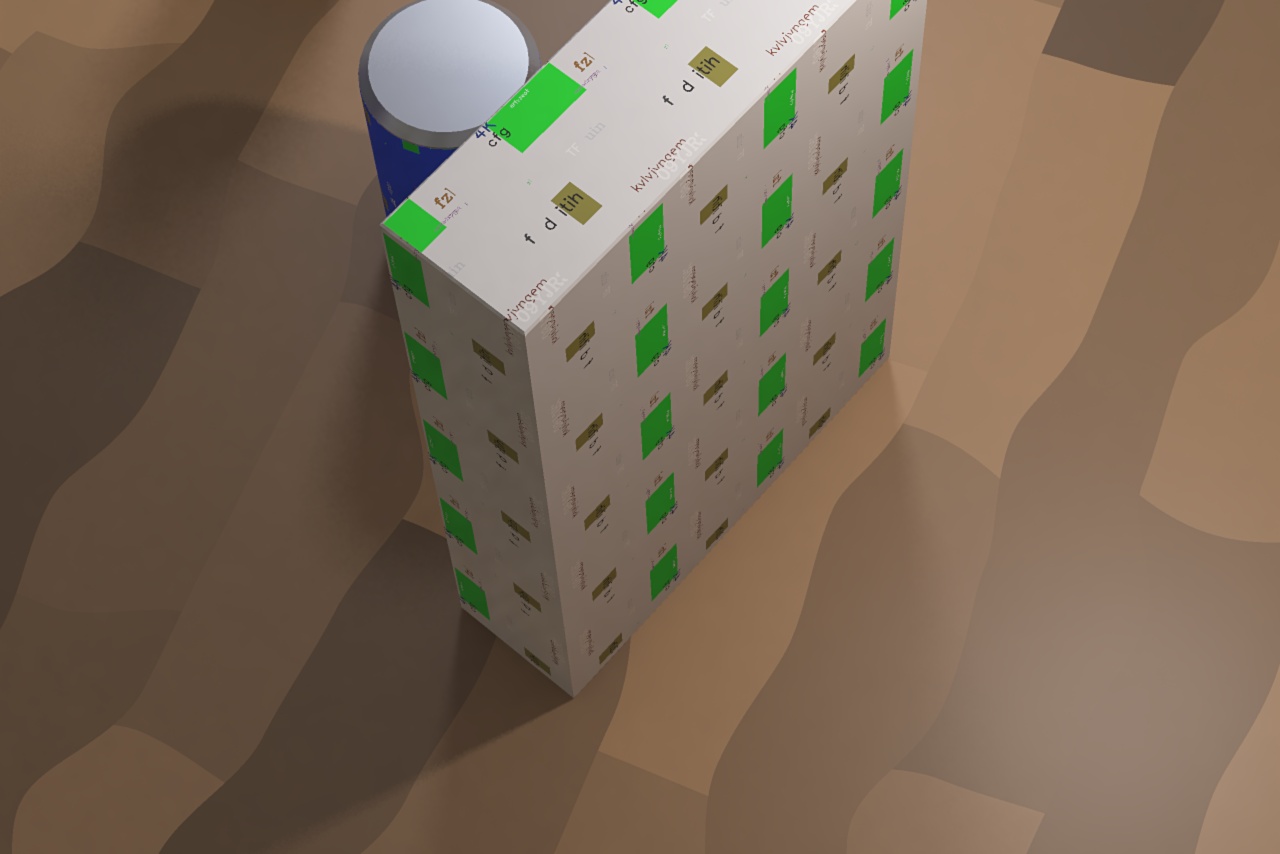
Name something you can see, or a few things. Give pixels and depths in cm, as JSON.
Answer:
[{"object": "box", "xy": [650, 297], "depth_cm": 87.7}]

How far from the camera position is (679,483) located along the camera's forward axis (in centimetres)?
101.4

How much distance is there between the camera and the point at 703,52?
0.855 meters

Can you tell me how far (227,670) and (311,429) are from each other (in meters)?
0.102

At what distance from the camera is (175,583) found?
1096 millimetres

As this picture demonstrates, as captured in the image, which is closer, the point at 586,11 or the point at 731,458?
the point at 731,458

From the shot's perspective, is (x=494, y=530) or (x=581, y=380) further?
(x=494, y=530)

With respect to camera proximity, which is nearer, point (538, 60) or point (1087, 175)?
point (538, 60)

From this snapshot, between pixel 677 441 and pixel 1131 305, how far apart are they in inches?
9.52

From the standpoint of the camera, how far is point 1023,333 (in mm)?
1133

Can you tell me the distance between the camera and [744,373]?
3.269ft

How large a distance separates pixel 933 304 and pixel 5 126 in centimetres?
38.4

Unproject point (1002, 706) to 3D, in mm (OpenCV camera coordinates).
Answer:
(132, 102, 1066)

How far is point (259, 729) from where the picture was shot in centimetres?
107.0

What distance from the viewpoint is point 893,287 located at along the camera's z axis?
1.076 metres

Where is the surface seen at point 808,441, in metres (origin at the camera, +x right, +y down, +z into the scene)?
(0.064, 0.006, 1.111)

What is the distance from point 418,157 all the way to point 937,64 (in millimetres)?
250

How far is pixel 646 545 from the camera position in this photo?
3.370ft
